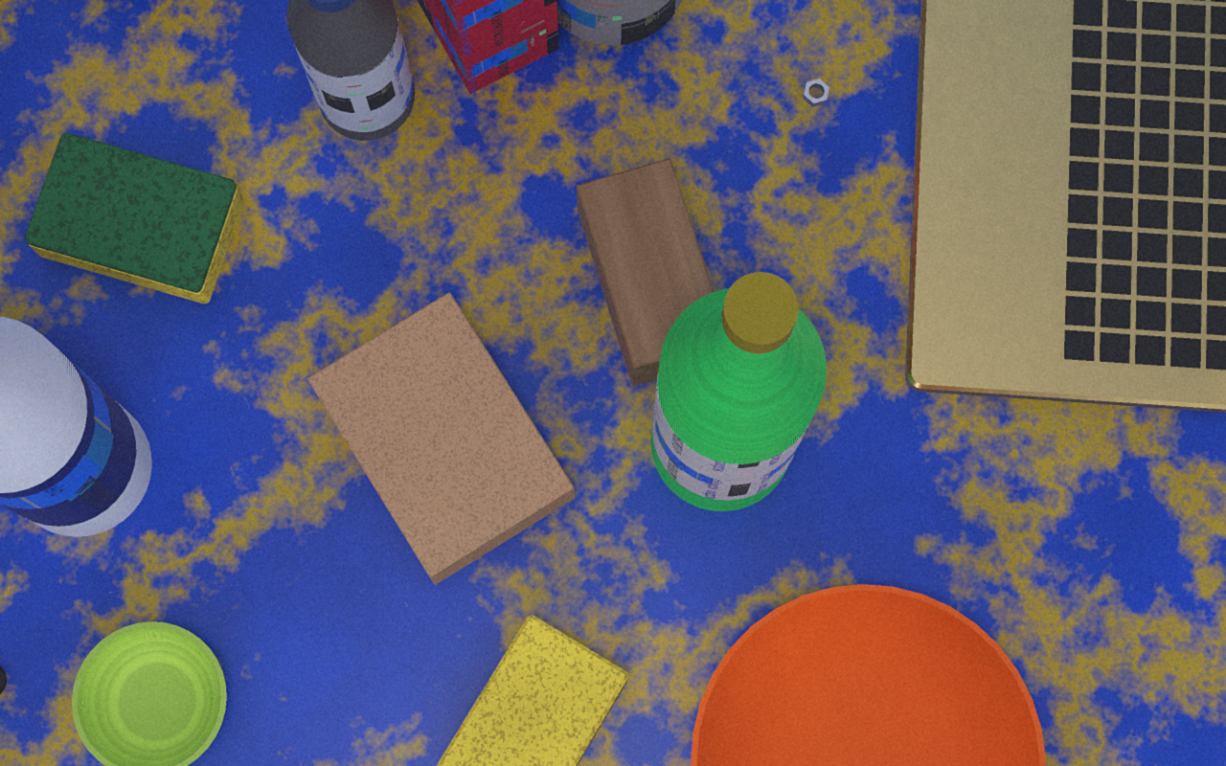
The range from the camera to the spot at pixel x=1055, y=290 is 117.9 centimetres.
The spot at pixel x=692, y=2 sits 122.4 centimetres from the camera.
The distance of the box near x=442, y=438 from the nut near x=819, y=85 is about 28.9 centimetres.
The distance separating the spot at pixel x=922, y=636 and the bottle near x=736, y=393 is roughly 24.7 centimetres.
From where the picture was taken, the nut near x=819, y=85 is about 121.0 centimetres away.
